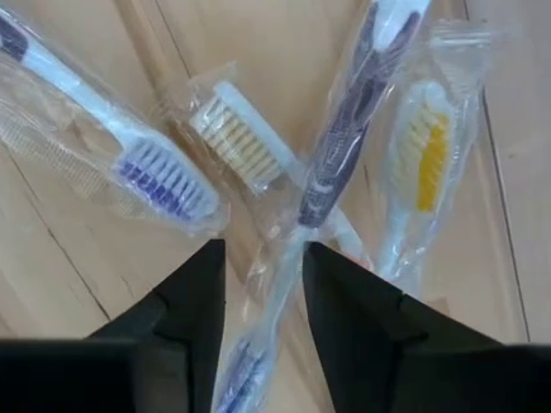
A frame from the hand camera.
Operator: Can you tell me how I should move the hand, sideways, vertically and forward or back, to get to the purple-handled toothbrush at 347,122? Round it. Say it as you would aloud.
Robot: Right two centimetres, then up three centimetres, then forward one centimetre.
